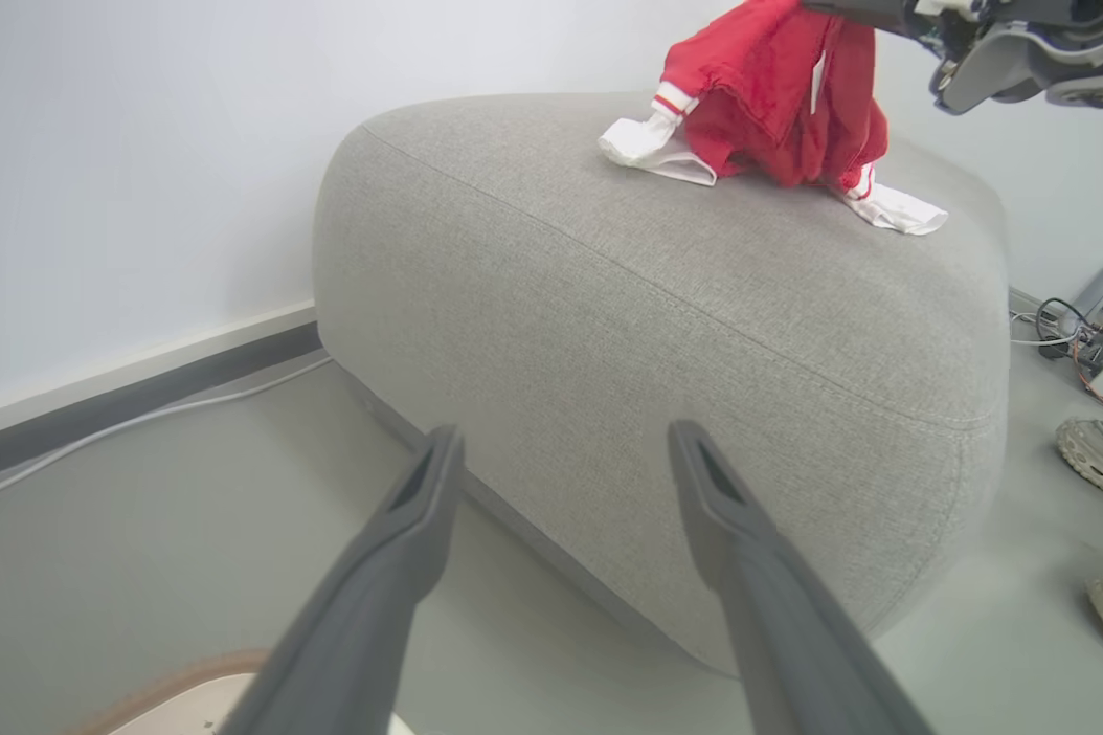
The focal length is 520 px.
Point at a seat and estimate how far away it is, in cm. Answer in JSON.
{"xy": [638, 283], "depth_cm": 31.3}
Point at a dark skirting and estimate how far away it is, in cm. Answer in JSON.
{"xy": [115, 405], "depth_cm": 53.0}
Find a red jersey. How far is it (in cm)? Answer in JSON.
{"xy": [785, 114], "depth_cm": 33.8}
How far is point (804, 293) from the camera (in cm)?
30.4
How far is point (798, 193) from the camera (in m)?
0.403
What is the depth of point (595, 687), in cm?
45.5
